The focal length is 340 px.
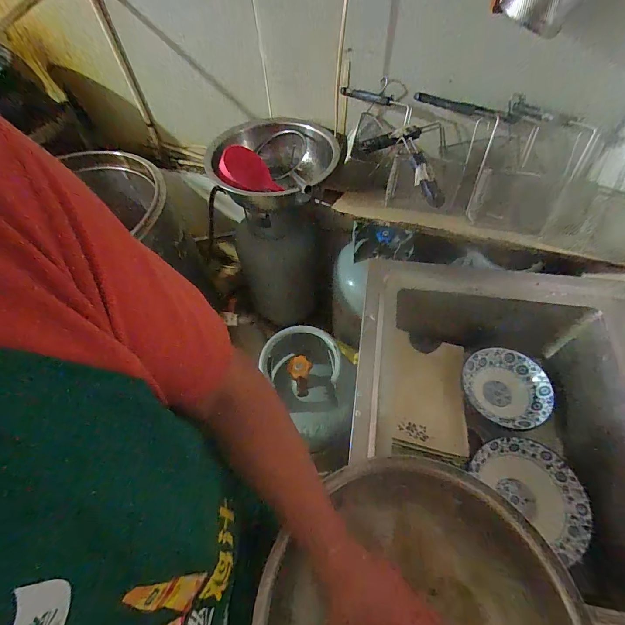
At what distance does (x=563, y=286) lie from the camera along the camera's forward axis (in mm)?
737

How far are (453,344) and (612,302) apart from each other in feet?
1.085

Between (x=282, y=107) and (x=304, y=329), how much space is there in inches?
29.75

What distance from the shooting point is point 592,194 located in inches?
36.80

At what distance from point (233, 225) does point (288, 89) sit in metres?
0.702

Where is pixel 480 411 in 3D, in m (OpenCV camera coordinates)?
(0.389, 0.229, 0.786)

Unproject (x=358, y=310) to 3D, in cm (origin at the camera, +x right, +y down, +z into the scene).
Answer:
(16.3, -0.5, 121.9)

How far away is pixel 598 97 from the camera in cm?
85.7

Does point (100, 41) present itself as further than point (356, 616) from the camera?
Yes

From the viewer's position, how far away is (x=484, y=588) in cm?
43.9

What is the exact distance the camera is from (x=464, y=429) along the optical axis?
785mm

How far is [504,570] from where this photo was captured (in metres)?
0.453

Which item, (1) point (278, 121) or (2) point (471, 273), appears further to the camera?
(1) point (278, 121)

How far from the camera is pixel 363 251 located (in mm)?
1101

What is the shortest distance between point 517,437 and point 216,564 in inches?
26.98

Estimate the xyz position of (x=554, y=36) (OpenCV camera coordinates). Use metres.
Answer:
(0.539, -0.614, 0.756)

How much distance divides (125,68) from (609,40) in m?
1.392

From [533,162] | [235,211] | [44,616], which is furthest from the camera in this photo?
[235,211]

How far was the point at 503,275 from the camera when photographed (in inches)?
30.48

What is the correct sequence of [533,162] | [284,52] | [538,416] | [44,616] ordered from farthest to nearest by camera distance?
[533,162], [284,52], [538,416], [44,616]

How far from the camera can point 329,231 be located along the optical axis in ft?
4.471

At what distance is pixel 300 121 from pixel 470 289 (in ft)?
2.520

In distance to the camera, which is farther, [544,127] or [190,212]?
[190,212]
